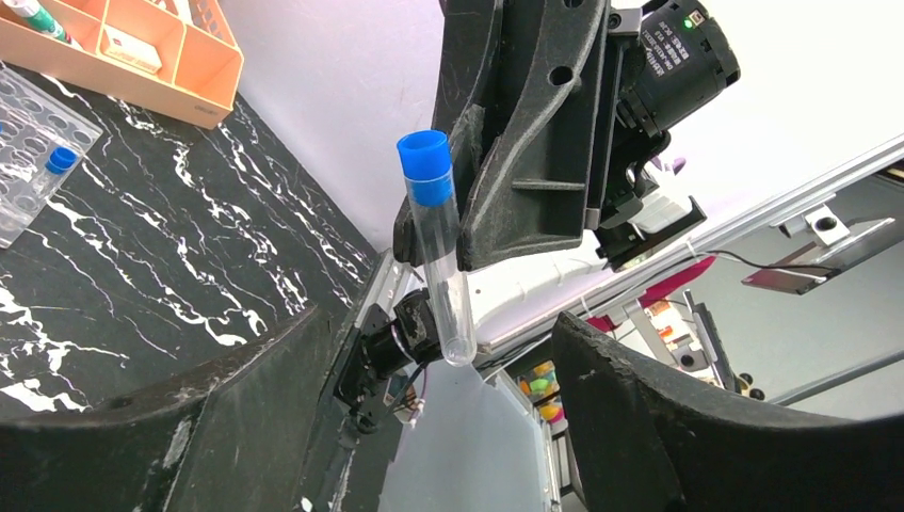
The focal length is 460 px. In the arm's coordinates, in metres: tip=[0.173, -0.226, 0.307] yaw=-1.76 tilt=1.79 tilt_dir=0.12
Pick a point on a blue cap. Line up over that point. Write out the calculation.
Blue cap: at (422, 146)
Spot straight below the gripper: (437, 318)
Gap right in the image: about -0.049 m
Gap up in the image: about -0.014 m, after correcting for the viewing angle (in raw pixels, the point is above the landing spot)
Image right, in the arm's axes = (cos(yaw), sin(yaw)) = (cos(-1.76), sin(-1.76)) = (-0.188, -0.982)
Image up, in the arm's axes = (-sin(yaw), cos(yaw)) = (0.982, -0.188)
Move = gap right * image right + gap up * image up = -0.049 * (-0.188, -0.982) + (-0.014) * (0.982, -0.188) = (-0.005, 0.051) m
Target = tip + move = (0.173, -0.226) + (-0.005, 0.051) = (0.168, -0.175) m
Distance to move = sqrt((-0.005)^2 + 0.051^2) = 0.051 m
Already lined up (within 0.02 m)? 0.051 >= 0.02, so no
